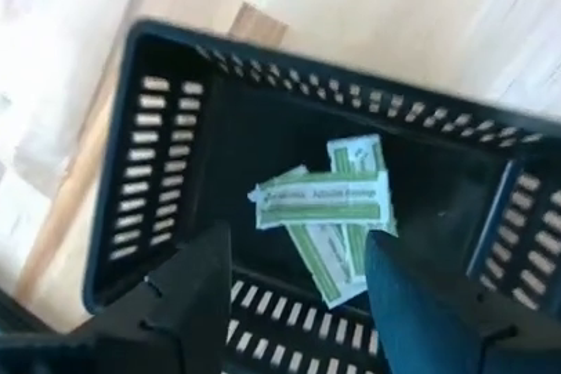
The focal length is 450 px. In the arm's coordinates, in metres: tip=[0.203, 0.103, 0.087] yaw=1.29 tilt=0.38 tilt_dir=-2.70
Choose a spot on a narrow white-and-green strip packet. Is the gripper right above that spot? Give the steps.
Narrow white-and-green strip packet: at (355, 152)
Where the gripper would land: (336, 202)
Offset right in the image ≈ 0.008 m
Offset up in the image ≈ 0.021 m
Image right, in the arm's axes = (cos(yaw), sin(yaw)) = (cos(1.29), sin(1.29)) = (0.277, 0.961)
Image up, in the arm's axes = (-sin(yaw), cos(yaw)) = (-0.961, 0.277)
Move = offset right × image right + offset up × image up = 0.008 × (0.277, 0.961) + 0.021 × (-0.961, 0.277) = (-0.018, 0.014) m
Goal = tip + move = (0.203, 0.103) + (-0.018, 0.014) = (0.185, 0.117) m
Distance to move = √((-0.018)² + 0.014²) = 0.023 m
Lined up (within 0.02 m)? 0.023 ≥ 0.02, so no
